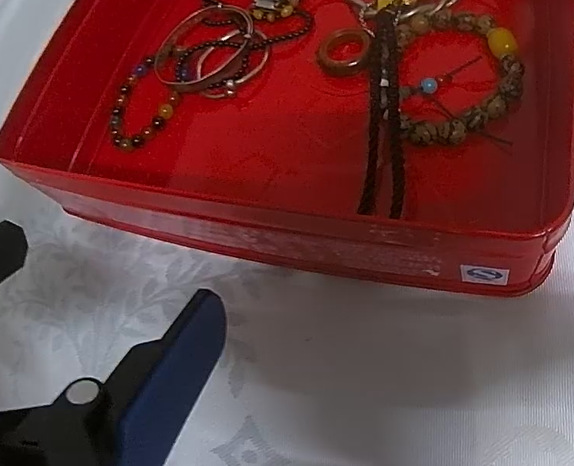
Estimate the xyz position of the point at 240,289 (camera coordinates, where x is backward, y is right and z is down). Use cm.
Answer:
(-20.1, -2.1, 2.4)

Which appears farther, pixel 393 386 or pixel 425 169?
pixel 425 169

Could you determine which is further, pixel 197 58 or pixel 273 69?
pixel 197 58

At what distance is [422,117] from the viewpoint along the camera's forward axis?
0.631 ft

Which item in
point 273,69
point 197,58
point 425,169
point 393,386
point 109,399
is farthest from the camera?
point 197,58

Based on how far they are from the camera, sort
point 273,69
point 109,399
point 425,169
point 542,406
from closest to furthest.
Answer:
point 109,399 → point 542,406 → point 425,169 → point 273,69

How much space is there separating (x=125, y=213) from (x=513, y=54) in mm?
180

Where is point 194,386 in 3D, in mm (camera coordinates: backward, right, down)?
(-105, -23, 36)

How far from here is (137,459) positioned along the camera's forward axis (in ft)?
0.254

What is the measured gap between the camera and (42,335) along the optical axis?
0.240m

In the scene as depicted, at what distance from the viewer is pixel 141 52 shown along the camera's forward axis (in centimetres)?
28.3

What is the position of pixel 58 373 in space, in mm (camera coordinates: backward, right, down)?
(-227, -127, 78)

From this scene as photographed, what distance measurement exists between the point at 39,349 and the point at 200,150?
0.485ft

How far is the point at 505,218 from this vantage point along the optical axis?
0.166 meters

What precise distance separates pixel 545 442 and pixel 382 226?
102 millimetres

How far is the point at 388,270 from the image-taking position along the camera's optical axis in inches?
6.13

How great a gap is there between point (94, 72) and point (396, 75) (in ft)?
0.582

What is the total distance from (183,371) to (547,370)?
12.2 cm

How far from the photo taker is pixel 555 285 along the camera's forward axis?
0.152 meters

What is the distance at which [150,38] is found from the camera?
286 mm

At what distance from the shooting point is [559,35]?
13.4 cm

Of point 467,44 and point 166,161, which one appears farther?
point 166,161

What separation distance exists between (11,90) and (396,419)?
1.273ft
